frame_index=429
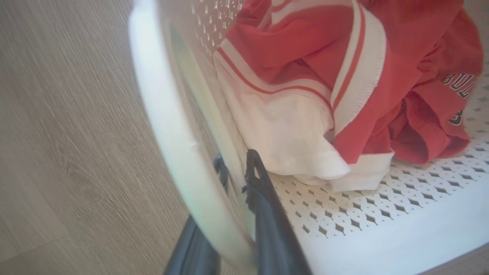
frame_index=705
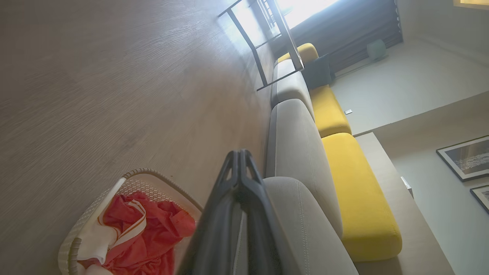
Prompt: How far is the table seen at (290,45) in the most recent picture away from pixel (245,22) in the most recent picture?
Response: around 37.0 inches

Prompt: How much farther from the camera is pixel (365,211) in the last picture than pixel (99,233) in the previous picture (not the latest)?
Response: 37.1 inches

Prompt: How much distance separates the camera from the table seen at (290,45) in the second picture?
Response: around 55.8 inches

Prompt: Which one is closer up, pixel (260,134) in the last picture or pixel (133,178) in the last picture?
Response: pixel (133,178) in the last picture

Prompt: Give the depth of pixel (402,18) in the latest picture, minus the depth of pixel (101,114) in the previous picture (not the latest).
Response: 101.3 inches

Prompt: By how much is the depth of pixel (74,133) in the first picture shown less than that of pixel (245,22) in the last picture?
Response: 72.3 inches

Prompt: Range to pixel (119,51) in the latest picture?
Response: around 23.5 inches

